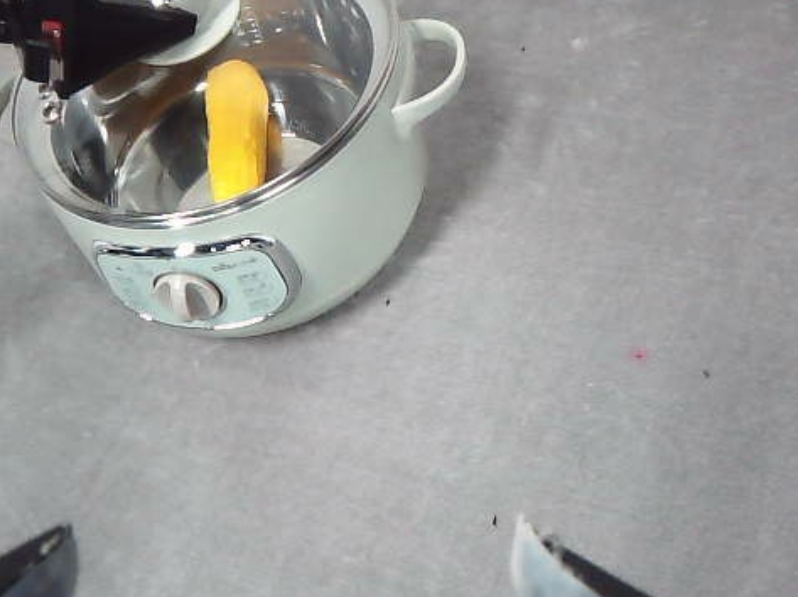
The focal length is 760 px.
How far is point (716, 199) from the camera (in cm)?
48.6
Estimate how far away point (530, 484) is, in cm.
43.5
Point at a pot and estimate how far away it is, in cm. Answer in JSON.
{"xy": [329, 215], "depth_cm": 42.5}
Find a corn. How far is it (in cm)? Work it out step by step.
Position in the image: (237, 122)
Endpoints: (208, 131), (270, 128)
Span in pixels = √((270 - 208)² + (131 - 128)²) = 62 px
Physical span ≈ 4.4 cm
Distance from the camera = focal length × physical span / span in pixels = 760 × 4.4 / 62 = 53.9 cm
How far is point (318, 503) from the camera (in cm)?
46.0
